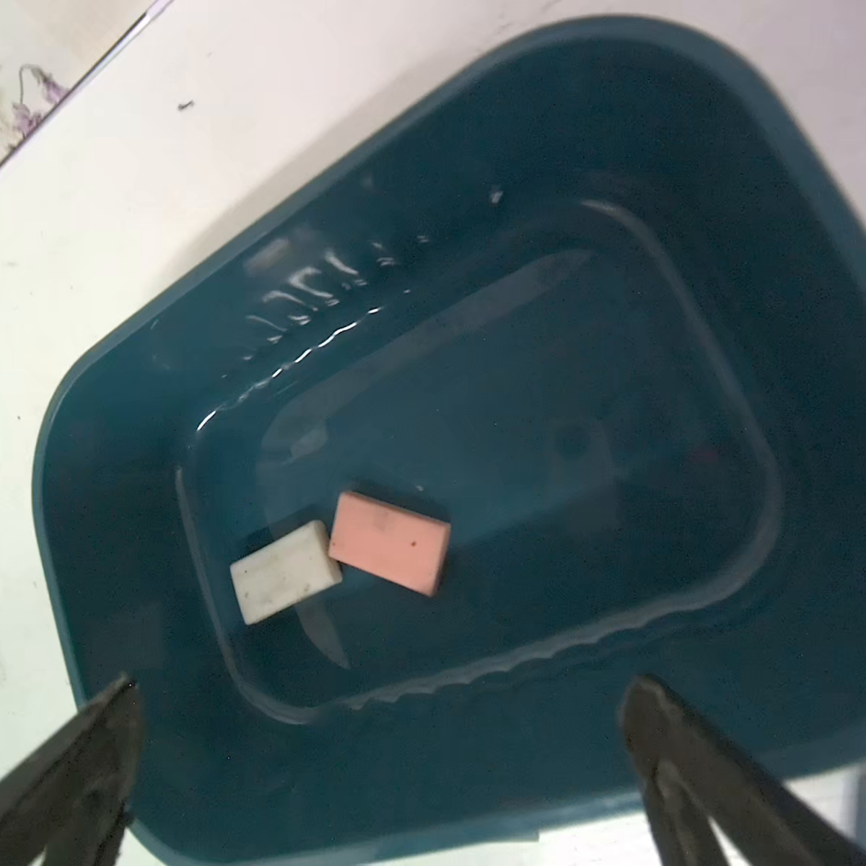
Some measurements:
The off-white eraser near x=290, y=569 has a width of 1 inch.
